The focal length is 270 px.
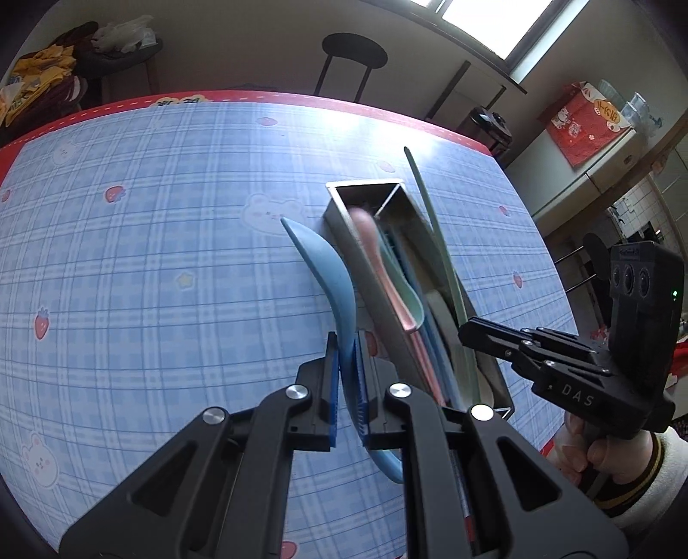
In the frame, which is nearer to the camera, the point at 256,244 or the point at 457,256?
the point at 256,244

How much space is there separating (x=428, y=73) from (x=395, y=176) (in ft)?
3.719

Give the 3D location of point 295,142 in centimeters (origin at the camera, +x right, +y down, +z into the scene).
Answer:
(-6.7, -18.5, 33.0)

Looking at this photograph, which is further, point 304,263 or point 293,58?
point 293,58

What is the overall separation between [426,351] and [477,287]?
0.143 meters

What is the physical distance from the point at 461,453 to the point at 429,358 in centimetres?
20.0

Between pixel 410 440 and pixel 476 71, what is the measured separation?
162.3 centimetres

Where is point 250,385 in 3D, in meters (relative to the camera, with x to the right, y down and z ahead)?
(-0.076, 0.089, 0.194)

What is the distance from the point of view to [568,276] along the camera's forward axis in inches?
80.62

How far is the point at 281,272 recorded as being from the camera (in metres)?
0.246

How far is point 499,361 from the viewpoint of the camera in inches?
11.66

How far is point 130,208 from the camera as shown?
0.686 ft

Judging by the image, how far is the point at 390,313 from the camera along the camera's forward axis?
0.228m

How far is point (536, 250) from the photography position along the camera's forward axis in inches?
18.13

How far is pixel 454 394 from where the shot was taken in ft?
0.782

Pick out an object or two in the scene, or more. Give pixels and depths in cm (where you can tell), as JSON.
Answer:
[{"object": "blue plaid cloth", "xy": [151, 257], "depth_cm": 20.2}, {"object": "blue spoon", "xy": [331, 275], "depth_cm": 10.8}, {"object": "black stool", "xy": [352, 51], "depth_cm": 71.5}, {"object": "chopstick", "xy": [430, 216]}, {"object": "steel utensil box", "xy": [345, 223], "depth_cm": 26.1}]

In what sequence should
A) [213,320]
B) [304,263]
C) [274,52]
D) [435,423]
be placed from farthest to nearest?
[274,52] > [304,263] > [213,320] > [435,423]

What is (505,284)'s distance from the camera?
367 mm
